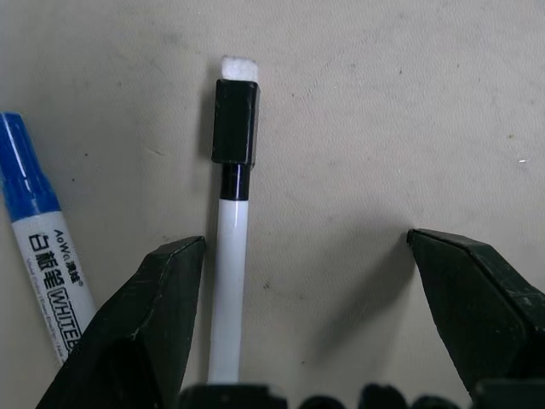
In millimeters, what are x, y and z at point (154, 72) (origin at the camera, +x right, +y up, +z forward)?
(-36, 40, 101)

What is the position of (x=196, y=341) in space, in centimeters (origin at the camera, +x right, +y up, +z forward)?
(-2.5, -4.4, 10.9)

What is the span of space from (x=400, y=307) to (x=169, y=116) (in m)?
0.09

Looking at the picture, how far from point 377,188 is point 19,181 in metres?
0.11

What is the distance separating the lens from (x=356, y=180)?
0.344ft

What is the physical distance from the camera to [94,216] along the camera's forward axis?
10.5 centimetres

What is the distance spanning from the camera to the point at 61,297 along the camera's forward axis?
0.325 feet

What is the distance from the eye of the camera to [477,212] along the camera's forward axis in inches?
4.19

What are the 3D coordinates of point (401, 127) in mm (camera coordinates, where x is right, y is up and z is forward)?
(40, 25, 104)

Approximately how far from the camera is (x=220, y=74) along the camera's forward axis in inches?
3.98

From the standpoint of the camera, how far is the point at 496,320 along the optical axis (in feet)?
0.21

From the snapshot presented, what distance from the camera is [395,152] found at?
10.5cm

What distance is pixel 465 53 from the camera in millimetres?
104

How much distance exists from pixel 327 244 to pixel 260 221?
22 mm

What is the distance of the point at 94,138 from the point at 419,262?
4.04 inches

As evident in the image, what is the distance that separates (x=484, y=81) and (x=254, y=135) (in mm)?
75

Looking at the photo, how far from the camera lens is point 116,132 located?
10.3 cm
